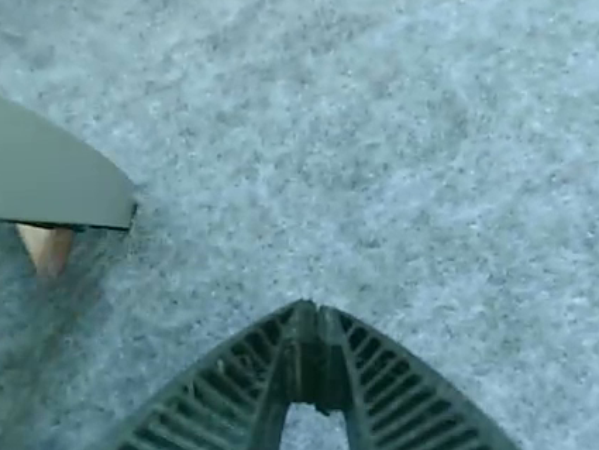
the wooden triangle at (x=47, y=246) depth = 17.5 cm.
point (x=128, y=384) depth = 16.1 cm.
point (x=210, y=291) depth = 16.4 cm.
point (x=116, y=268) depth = 17.1 cm.
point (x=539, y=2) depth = 16.7 cm.
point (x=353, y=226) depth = 16.1 cm.
